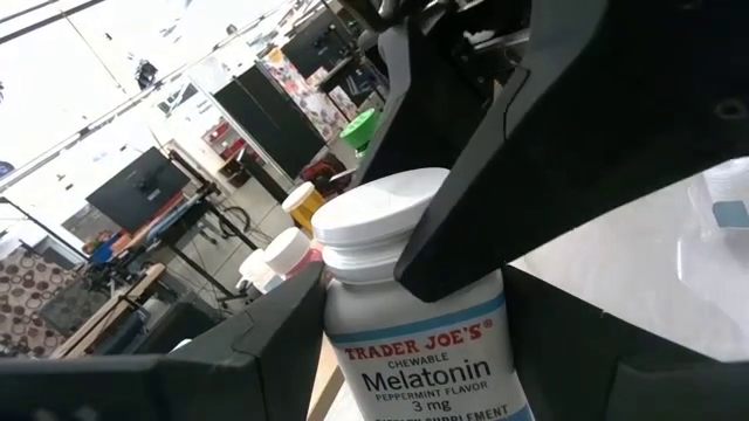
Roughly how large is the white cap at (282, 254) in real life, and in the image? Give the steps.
True span: about 3.6 cm
Opposite edges: (271, 268), (302, 233)
Span in pixels = sqrt((302 - 271)^2 + (268 - 233)^2) = 47 px
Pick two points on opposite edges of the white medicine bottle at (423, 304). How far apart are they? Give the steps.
True span: about 4.4 cm
Opposite edges: (326, 327), (502, 287)
Span in pixels = sqrt((502 - 326)^2 + (327 - 287)^2) = 180 px
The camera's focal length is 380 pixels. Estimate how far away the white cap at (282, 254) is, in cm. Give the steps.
Depth = focal length * true span / span in pixels = 380 * 3.6 / 47 = 29.1 cm
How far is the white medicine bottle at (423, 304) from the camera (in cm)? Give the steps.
Depth = focal length * true span / span in pixels = 380 * 4.4 / 180 = 9.3 cm
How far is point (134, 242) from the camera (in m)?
3.097
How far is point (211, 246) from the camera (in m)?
3.937
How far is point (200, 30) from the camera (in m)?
4.495
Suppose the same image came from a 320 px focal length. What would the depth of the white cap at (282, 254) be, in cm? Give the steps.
Depth = focal length * true span / span in pixels = 320 * 3.6 / 47 = 24.5 cm
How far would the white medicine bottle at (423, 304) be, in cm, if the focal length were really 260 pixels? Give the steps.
Depth = focal length * true span / span in pixels = 260 * 4.4 / 180 = 6.4 cm
